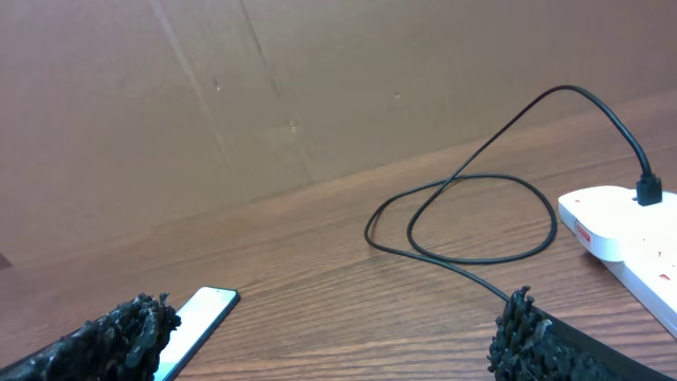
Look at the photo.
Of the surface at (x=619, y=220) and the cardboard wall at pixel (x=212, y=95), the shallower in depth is the surface at (x=619, y=220).
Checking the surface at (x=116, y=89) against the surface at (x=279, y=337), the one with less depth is the surface at (x=279, y=337).
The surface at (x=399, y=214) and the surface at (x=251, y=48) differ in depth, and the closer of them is the surface at (x=399, y=214).
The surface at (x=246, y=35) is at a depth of 55 cm.
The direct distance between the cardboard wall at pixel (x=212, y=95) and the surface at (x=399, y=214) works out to 39 cm.
